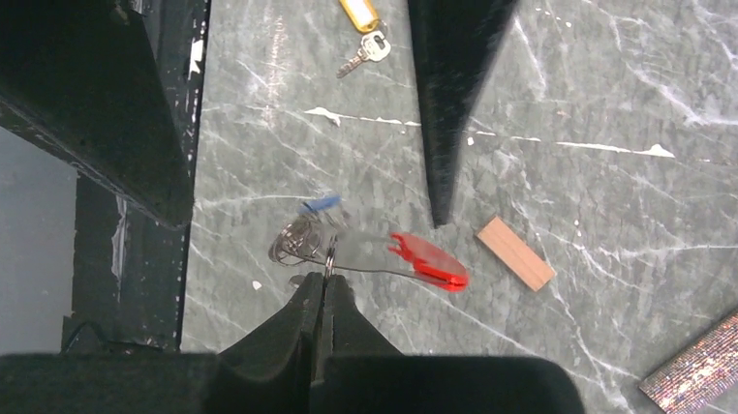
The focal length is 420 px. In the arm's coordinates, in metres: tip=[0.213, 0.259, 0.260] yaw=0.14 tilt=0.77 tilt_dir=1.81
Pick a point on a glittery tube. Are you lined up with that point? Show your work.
Glittery tube: pixel (706, 368)
Where the gripper would land if lowered straight down: (362, 223)
Error right in the image ≈ 0.292 m
Error up in the image ≈ -0.118 m
Image right, in the arm's axes = (cos(yaw), sin(yaw)) = (cos(0.14), sin(0.14)) = (0.990, 0.140)
Image up, in the arm's axes = (-sin(yaw), cos(yaw)) = (-0.140, 0.990)
Move = error right · image right + error up · image up = 0.292 · (0.990, 0.140) + (-0.118) · (-0.140, 0.990) = (0.306, -0.076) m
Goal = tip + move = (0.213, 0.259) + (0.306, -0.076) = (0.519, 0.183) m
Length of the move = √(0.306² + (-0.076)²) = 0.315 m
Lined up (within 0.02 m)? 0.315 ≥ 0.02, so no
